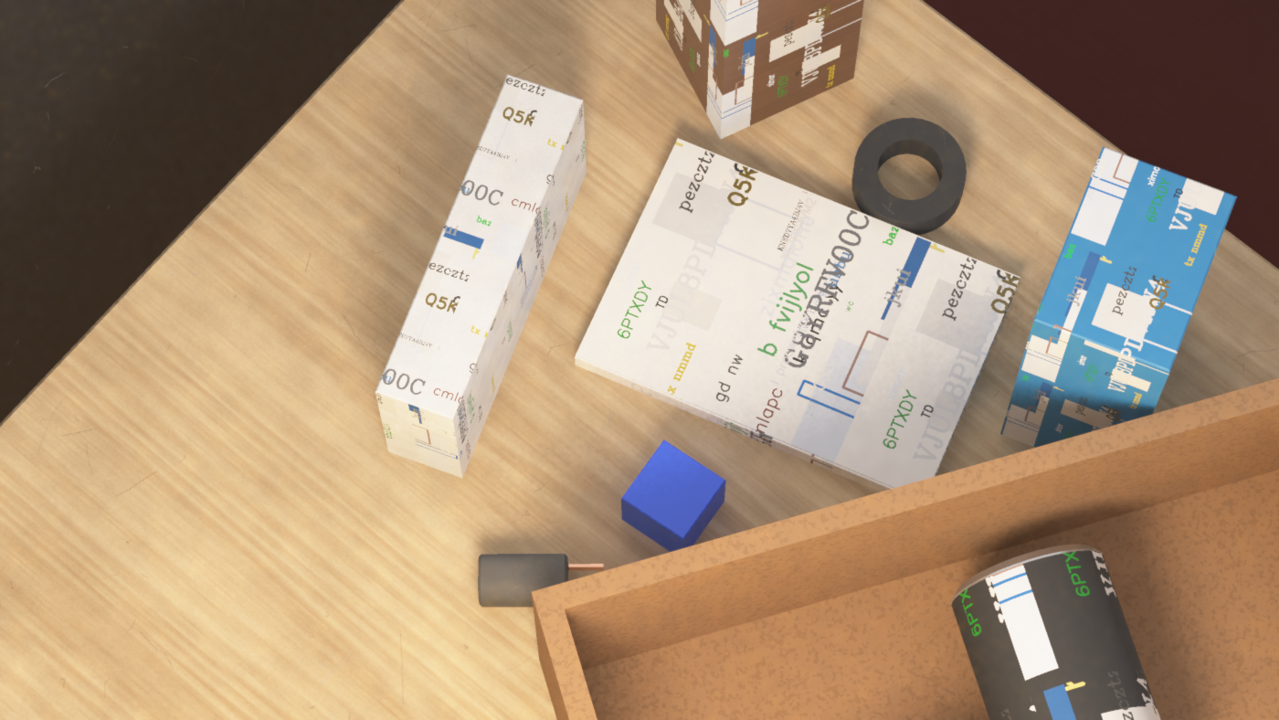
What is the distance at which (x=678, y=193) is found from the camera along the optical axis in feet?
5.897

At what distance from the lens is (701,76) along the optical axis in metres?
1.795

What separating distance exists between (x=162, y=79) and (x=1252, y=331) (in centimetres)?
61.8

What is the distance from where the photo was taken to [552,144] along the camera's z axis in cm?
171.9

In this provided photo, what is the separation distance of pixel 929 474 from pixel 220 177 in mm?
601

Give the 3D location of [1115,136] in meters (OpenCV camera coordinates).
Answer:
(0.346, -0.162, 2.661)

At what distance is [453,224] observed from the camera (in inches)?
67.16

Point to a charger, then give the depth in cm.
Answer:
[522, 577], 172.1 cm

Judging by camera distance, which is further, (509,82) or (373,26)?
(373,26)

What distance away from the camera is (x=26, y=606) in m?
1.743

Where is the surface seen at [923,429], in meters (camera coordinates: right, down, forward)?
(0.136, 0.034, 1.757)

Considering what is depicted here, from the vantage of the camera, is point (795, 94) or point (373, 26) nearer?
point (795, 94)

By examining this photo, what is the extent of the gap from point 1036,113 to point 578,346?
10.16 inches

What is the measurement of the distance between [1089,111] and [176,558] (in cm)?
109.6

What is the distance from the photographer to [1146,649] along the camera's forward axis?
1.731 m

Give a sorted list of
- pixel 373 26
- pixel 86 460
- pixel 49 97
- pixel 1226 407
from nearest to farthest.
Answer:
1. pixel 1226 407
2. pixel 86 460
3. pixel 49 97
4. pixel 373 26

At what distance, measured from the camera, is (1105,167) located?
163.7cm

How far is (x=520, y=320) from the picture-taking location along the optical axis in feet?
5.804
